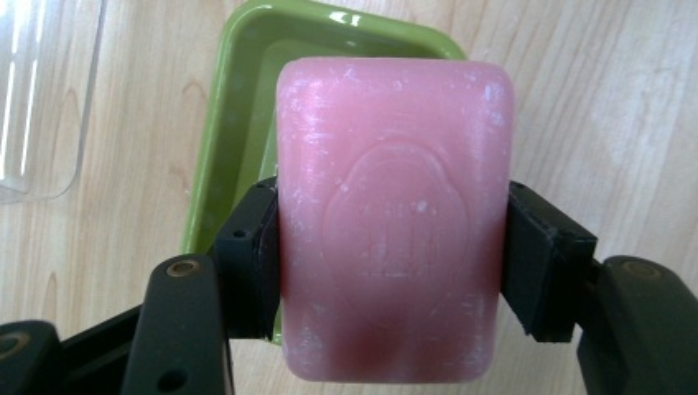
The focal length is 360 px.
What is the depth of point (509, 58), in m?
0.149
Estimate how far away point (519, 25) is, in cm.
14.7
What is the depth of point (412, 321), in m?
0.069
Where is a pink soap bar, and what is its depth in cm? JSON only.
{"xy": [394, 125], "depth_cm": 6.2}
